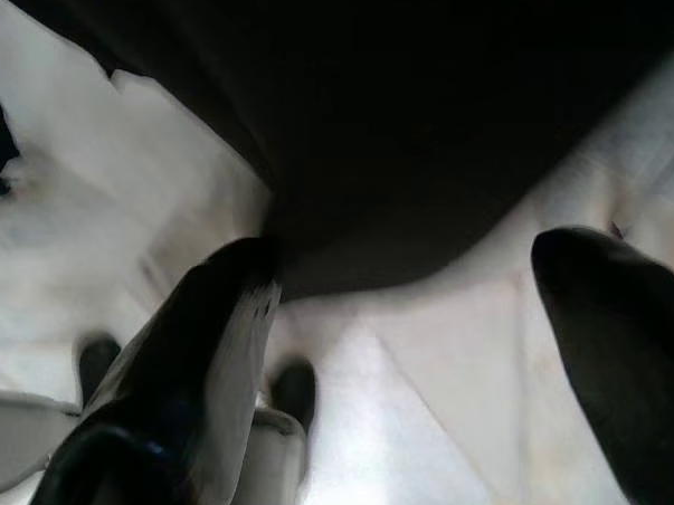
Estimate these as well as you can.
How far apart are the point at (489, 447) and the point at (226, 491) in real space, point to point? Reply in plain English. Answer: 0.676 meters
Which has the larger depth value, the point at (226, 491) or the point at (387, 455)? Reply in plain English. Answer: The point at (387, 455), it's more distant.
Can you tell how far the point at (116, 278) is from the camera? Reply in plain English. Answer: 0.597 meters, roughly.
Taking 0.4 meters as the threshold, is the point at (341, 401) beyond it from the camera? Answer yes or no. Answer: Yes
The point at (86, 350) — depth? Reply in plain English. Answer: Estimated at 0.597 meters.
